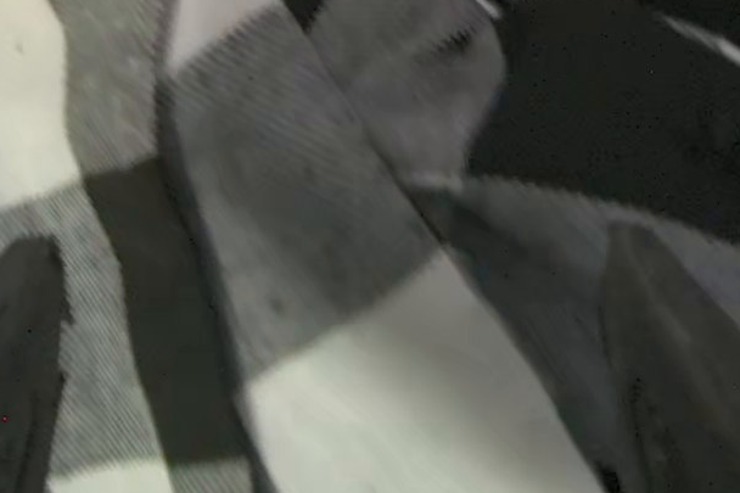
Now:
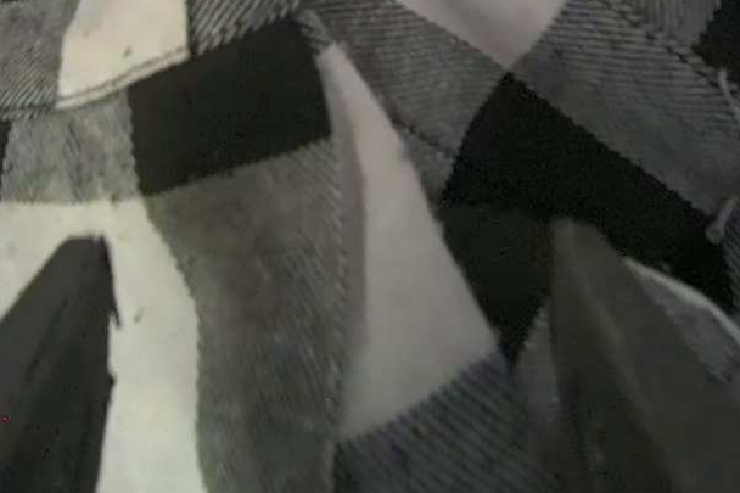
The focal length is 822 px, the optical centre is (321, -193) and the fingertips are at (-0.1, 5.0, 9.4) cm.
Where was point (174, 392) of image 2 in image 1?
[47, 94]
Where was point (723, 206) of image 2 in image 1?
out of view
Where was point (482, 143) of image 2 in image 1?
out of view
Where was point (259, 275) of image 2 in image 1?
out of view
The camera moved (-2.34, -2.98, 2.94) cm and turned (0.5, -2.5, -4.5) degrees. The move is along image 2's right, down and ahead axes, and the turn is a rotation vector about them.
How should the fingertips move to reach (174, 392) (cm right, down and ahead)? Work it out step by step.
In image 1: (47, 94)
Lens distortion: small
Corrected for the turn = (47, 94) rotated by (-0.5, 2.5, 4.5) degrees = (64, 77)
Shift in y = 77 - 392 = -315 px
Pixels from centre = 77 - (-193) = 270 px
Depth = (focal length × move down - pixels from centre × move ahead) / shift = (822 × (-2.98) - 270 × 2.94) / (-315) = (-2449.56 - 793.8) / (-315) = -3243.36 / (-315) = 10.3 cm
Right of the camera ≈ -1.8 cm
Down from the camera ≈ 6.9 cm
Offset = (right, down, depth) - fingertips = (-1.8, 6.9, 10.3) - (-0.1, 5.0, 9.4) = (-1.7, 1.9, 0.9) cm
Is that point where the fingertips would close? no
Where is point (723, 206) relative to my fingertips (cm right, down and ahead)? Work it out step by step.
In image 1: out of view, so can't triangulate
Estimated depth ≈ 11.8 cm
Right of the camera ≈ 5.8 cm
Down from the camera ≈ 5.4 cm
Offset = (right, down, depth) - fingertips = (5.8, 5.4, 11.8) - (-0.1, 5.0, 9.4) = (5.9, 0.4, 2.4) cm
Is that point where the fingertips would close? no
